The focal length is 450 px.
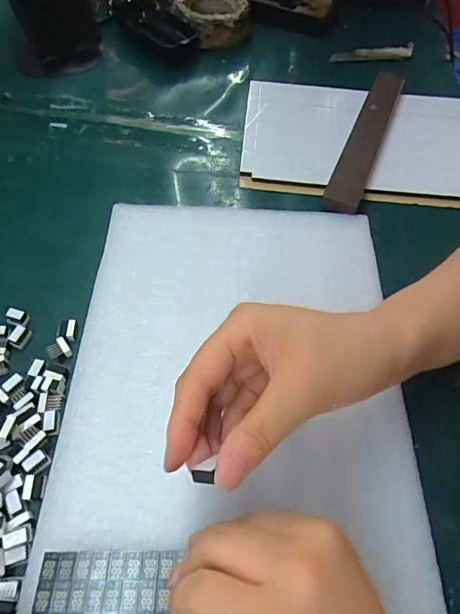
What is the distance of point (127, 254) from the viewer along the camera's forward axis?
34.1 centimetres

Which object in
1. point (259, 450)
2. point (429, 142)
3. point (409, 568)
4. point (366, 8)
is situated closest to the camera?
point (259, 450)

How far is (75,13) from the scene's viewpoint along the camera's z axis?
449 millimetres

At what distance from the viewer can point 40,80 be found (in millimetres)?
456

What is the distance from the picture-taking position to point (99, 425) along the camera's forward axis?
27.9cm

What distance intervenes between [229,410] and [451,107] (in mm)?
413

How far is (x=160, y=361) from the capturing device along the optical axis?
30.0 centimetres

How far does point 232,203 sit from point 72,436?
22.1 centimetres

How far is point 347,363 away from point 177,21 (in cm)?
45.0

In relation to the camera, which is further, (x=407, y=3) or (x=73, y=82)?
(x=407, y=3)

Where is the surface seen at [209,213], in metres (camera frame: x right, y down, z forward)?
(-0.017, -0.077, 0.362)

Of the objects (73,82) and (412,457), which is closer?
(412,457)

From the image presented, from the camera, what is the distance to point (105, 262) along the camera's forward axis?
1.098 feet

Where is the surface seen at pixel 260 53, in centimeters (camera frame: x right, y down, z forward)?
(3.6, -30.1, 50.7)

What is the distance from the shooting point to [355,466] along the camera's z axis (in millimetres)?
279

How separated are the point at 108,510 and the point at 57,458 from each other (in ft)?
0.136

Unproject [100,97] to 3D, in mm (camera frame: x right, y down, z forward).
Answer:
(-134, -216, 451)

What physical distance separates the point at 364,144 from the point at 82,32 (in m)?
0.322

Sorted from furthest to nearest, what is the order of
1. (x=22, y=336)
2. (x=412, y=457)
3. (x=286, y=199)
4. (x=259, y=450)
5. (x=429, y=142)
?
(x=429, y=142) → (x=286, y=199) → (x=22, y=336) → (x=412, y=457) → (x=259, y=450)

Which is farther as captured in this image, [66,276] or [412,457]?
[66,276]

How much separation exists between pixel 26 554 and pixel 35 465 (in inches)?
1.70

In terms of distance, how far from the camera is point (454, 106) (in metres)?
0.460

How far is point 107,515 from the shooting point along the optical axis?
257 mm
